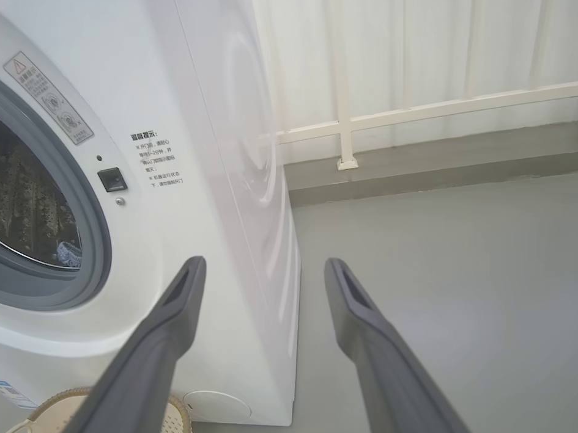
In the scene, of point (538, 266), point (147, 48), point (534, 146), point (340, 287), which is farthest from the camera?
point (534, 146)

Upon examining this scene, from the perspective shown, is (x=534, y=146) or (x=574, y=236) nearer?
(x=574, y=236)

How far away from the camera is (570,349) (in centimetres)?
53.1

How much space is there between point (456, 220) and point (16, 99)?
0.989 meters

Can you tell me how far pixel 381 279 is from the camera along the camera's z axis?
759 millimetres

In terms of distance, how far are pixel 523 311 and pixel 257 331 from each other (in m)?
0.569

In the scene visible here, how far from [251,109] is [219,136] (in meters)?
0.170

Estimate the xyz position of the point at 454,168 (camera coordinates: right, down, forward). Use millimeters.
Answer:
(535, -153, 1048)

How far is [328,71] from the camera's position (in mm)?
1083

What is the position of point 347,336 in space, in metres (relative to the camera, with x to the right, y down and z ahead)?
(0.016, 0.034, 0.084)

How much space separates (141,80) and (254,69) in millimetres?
310

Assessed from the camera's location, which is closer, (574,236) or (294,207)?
(574,236)

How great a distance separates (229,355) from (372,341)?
0.339 meters

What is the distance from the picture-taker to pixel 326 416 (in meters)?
0.489

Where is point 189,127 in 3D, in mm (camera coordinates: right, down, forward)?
(-78, -69, 231)

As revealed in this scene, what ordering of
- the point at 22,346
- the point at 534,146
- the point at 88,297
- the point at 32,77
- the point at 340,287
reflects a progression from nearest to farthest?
1. the point at 340,287
2. the point at 32,77
3. the point at 88,297
4. the point at 22,346
5. the point at 534,146

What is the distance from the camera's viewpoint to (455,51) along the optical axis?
1.036 m

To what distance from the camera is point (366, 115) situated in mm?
1168

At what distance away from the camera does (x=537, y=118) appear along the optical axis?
1.208 metres

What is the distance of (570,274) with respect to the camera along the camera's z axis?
0.675 m

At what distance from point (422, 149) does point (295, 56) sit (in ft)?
1.915

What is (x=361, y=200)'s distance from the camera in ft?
3.672

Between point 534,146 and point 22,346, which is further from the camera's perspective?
point 534,146
